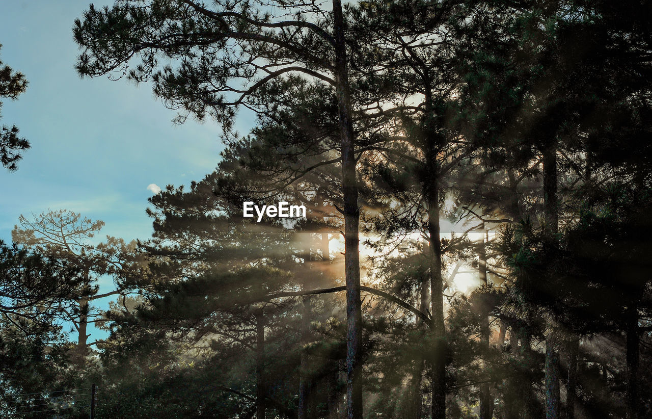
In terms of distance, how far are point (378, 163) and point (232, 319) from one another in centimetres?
850

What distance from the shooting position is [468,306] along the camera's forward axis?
952cm

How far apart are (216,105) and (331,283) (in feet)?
27.8

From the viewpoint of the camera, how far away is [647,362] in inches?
442

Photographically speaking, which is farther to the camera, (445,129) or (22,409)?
(22,409)

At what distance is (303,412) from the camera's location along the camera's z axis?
1242 cm

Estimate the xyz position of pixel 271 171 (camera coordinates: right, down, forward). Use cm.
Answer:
(-117, -83, 854)

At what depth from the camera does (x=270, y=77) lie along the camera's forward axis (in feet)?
25.1

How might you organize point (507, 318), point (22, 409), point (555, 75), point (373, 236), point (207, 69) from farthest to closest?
point (22, 409), point (507, 318), point (373, 236), point (207, 69), point (555, 75)

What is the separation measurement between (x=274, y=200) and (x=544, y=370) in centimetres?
851

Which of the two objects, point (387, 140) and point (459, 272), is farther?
point (459, 272)

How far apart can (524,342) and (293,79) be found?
29.8 ft

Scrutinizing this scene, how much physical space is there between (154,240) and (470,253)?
11715 millimetres

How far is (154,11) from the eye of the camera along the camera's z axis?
652cm

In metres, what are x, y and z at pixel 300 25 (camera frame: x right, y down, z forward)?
(-0.47, -3.42, 7.39)

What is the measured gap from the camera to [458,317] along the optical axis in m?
8.54

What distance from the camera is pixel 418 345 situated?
762cm

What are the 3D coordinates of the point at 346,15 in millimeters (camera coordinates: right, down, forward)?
(398, -3844, 7844)

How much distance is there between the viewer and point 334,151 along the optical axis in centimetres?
1524

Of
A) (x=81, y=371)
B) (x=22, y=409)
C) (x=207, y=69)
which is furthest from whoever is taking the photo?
(x=81, y=371)

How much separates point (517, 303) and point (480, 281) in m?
9.26

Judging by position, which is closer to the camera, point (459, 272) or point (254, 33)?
point (254, 33)

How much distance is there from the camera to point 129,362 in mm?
16875
